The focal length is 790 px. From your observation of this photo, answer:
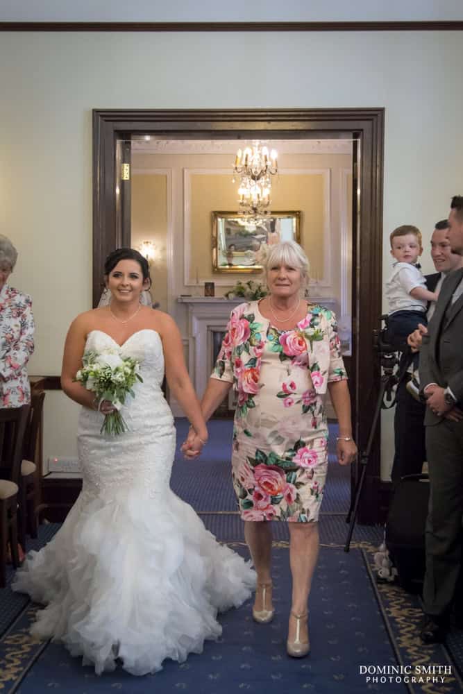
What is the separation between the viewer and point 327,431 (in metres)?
3.66

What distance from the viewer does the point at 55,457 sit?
577cm

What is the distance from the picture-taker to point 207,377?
11.8 m

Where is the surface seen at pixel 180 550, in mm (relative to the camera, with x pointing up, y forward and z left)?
(-915, 3531, 231)

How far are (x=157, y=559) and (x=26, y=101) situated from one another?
3.65 m

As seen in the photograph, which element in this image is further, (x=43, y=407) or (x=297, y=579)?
(x=43, y=407)

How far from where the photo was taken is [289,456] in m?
3.52

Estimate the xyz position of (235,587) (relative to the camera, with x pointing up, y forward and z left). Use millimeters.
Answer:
(-1248, 4082, -22)

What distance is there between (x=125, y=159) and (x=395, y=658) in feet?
12.8

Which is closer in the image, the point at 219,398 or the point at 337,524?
the point at 219,398

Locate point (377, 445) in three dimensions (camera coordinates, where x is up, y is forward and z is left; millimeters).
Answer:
(-707, 5664, -1055)

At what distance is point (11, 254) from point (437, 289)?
106 inches

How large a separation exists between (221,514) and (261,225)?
21.3ft

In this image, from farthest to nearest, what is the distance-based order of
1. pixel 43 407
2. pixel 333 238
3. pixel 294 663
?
pixel 333 238 > pixel 43 407 > pixel 294 663

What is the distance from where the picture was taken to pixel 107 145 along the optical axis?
561 cm

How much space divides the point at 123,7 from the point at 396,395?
3.28 m

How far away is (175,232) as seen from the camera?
461 inches

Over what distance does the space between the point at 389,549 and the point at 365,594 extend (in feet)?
0.99

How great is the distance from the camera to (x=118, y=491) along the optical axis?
12.0 ft

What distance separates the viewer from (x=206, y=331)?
11695mm

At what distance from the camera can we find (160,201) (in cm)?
1168

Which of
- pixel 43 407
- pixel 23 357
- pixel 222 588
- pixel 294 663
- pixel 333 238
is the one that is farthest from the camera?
pixel 333 238

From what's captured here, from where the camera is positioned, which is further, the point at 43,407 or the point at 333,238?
the point at 333,238
